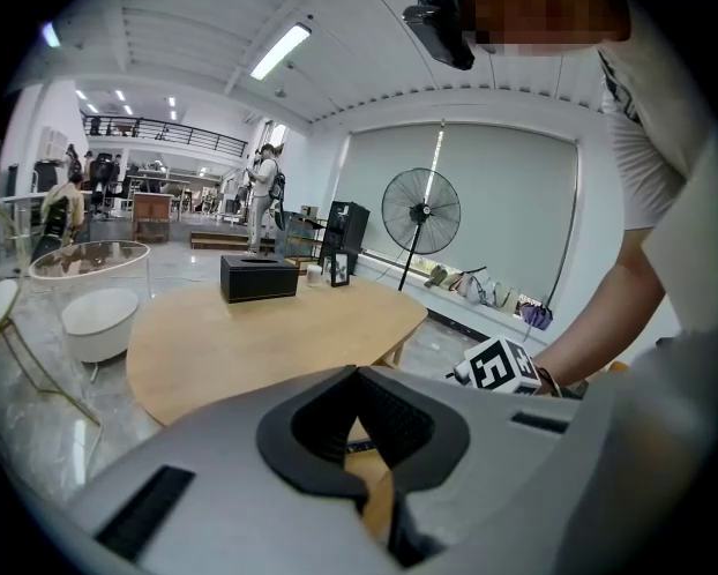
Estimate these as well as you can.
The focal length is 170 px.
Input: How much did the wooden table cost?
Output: I can't tell what the table cost from a photo.
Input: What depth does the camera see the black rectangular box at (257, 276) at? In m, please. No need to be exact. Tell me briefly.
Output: I'd say 0.4 m.
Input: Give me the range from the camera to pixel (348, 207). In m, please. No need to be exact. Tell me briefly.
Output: I'd say 2.1 m.
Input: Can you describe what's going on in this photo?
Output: A gripper's camera looks over a light wooden table with a black box and a few small items on it, in a bright, white-walled room. A large black fan stands by a covered window, and someone's arm on the right is near a white cube with black patterns. Farther back, a person with a backpack is standing, and there are more furniture and a railed upper level.
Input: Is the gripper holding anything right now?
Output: No, the black gripper jaws don't appear to be holding anything.
